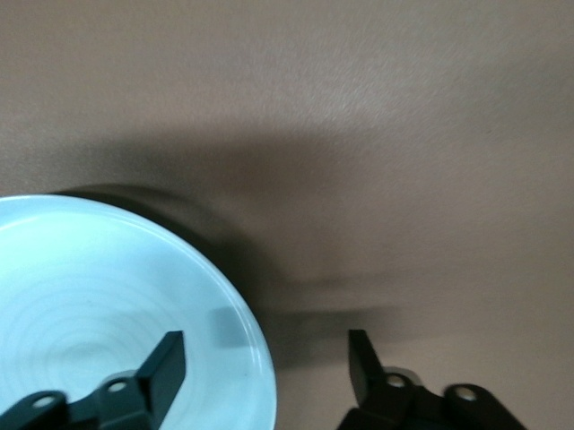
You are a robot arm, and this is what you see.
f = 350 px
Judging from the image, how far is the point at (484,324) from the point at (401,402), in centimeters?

Approx. 10.0 centimeters.

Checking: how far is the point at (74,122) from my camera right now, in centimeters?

Approx. 15.1 centimeters.

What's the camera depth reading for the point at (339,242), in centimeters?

Approx. 16.4 centimeters.

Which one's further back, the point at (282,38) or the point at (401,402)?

The point at (282,38).

